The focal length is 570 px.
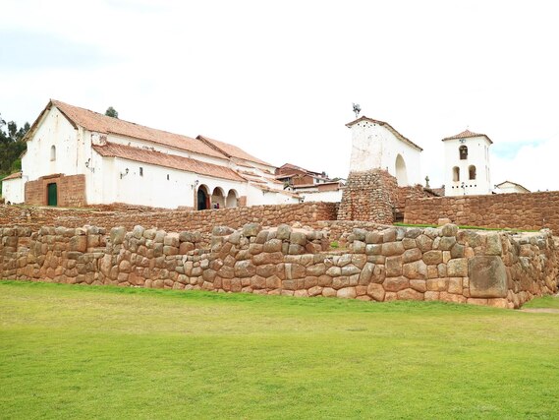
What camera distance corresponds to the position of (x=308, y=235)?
10.8m

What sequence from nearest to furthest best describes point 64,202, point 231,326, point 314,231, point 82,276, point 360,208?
point 231,326 → point 314,231 → point 82,276 → point 360,208 → point 64,202

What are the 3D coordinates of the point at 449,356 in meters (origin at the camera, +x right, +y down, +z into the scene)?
(1.58, 1.36, 5.24)

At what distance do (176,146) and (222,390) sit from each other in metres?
40.0

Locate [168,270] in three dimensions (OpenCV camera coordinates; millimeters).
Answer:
(-2354, 1293, 12104)

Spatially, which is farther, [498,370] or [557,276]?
[557,276]

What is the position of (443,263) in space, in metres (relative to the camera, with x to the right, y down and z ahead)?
(2.75, 0.89, 9.47)

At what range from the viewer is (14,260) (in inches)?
575

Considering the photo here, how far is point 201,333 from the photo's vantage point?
260 inches

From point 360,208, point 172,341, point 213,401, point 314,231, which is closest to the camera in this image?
point 213,401

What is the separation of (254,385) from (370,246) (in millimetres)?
6064

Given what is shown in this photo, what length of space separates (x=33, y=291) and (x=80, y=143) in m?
27.7

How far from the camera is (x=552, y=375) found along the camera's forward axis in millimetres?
4485

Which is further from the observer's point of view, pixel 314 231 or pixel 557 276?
pixel 557 276

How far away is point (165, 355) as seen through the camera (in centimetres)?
537

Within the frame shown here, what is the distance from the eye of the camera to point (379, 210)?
24247mm

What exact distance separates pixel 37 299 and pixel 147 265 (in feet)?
8.52

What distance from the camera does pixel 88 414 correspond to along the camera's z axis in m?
3.77

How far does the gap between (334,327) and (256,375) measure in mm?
2720

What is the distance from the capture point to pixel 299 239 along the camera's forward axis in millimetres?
10784

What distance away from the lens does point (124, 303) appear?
987 cm

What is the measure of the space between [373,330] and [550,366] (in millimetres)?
2434

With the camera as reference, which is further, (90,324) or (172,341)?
(90,324)
